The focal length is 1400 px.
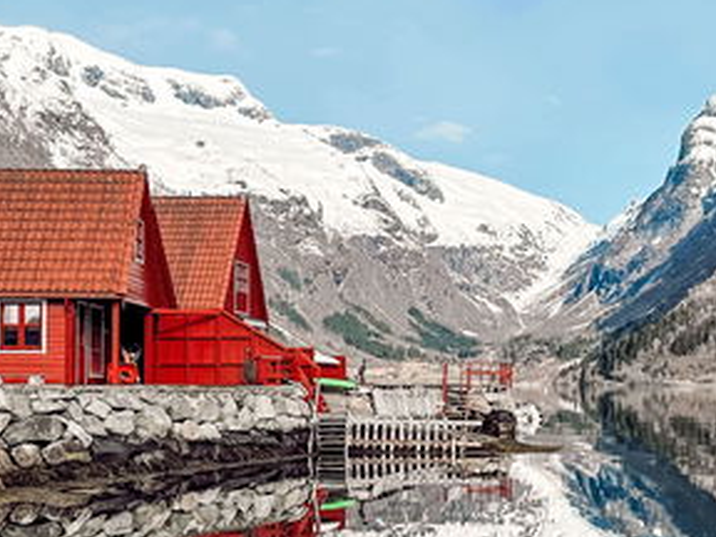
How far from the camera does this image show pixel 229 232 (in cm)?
7160

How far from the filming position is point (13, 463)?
43.6 metres

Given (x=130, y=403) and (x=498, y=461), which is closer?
(x=130, y=403)

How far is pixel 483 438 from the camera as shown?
7850 cm

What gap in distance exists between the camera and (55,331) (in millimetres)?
52483

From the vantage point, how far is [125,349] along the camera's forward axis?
61.1 meters

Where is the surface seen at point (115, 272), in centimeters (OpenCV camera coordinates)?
(-911, 17, 5348)

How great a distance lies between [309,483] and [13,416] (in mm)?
13830

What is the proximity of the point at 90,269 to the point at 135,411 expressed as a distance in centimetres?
625

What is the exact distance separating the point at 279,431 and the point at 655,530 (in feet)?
73.5

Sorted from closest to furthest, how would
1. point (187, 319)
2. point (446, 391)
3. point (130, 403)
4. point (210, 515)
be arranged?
point (210, 515) → point (130, 403) → point (187, 319) → point (446, 391)

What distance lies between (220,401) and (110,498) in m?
13.5

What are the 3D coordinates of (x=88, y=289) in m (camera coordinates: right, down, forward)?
(-10.01, 0.82, 52.84)

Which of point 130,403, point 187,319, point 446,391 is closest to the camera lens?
point 130,403

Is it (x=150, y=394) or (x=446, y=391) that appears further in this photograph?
(x=446, y=391)

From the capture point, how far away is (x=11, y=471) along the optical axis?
43283 millimetres

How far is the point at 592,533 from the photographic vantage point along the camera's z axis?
4252cm

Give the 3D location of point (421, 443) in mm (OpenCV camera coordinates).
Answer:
(3228, 8907, 70569)

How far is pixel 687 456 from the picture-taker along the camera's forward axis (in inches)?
2892

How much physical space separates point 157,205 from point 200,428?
2165cm

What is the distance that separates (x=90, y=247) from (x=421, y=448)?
24.2 meters

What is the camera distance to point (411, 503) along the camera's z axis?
49019 mm

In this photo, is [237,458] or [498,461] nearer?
[237,458]
